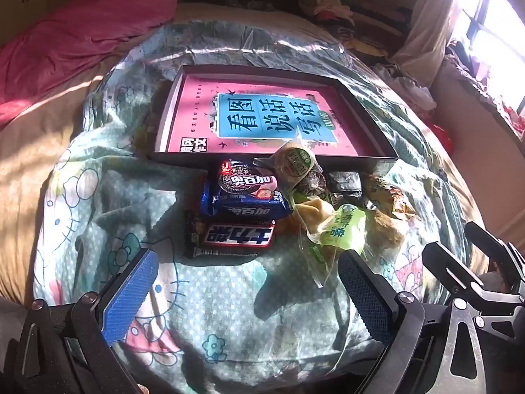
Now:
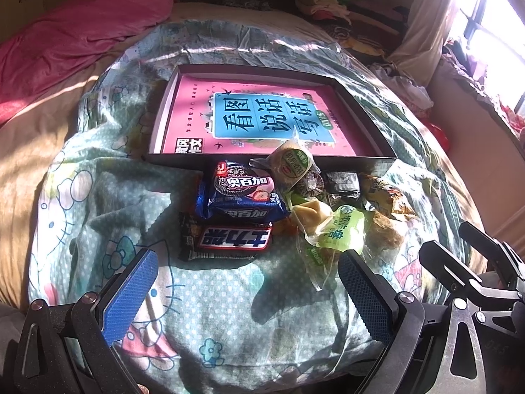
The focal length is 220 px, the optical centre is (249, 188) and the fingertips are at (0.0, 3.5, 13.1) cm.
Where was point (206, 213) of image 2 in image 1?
[211, 211]
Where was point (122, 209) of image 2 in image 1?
[128, 207]
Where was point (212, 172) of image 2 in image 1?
[216, 170]
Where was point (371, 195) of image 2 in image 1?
[373, 194]
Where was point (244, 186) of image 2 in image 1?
[248, 185]
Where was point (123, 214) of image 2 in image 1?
[129, 212]
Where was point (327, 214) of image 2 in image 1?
[329, 212]
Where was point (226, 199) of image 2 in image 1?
[230, 197]
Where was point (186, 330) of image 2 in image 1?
[190, 325]
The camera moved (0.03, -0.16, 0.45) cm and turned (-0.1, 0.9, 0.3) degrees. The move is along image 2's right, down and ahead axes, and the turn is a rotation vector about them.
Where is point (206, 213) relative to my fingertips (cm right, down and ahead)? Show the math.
Match in image 1: (211, 211)
Lens distortion: small
With the camera's turn undone = (211, 211) rotated by (0.1, -0.9, -0.3) degrees = (208, 211)
Disparity in x = 208 - 206 = 2 px, too small to triangulate
Estimated depth ≈ 15.3 cm
Right of the camera = (x - centre x) · depth / focal length = (206 - 249) · 15.3 / 220 = -3.0 cm
Down from the camera = (y - centre y) · depth / focal length = (213 - 188) · 15.3 / 220 = 1.7 cm
Offset = (right, down, depth) - fingertips = (-3.0, 1.7, 15.3) - (0.0, 3.5, 13.1) = (-3.0, -1.8, 2.2) cm
Between the fingers? no
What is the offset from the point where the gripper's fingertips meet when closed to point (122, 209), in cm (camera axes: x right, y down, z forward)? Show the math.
Match in image 1: (128, 207)
Lens distortion: too large to triangulate
Estimated depth ≈ 16.5 cm
Right of the camera ≈ -10.9 cm
Down from the camera ≈ 1.8 cm
Offset = (right, down, depth) - fingertips = (-10.9, 1.8, 16.5) - (0.0, 3.5, 13.1) = (-10.9, -1.7, 3.4) cm
Between the fingers? no
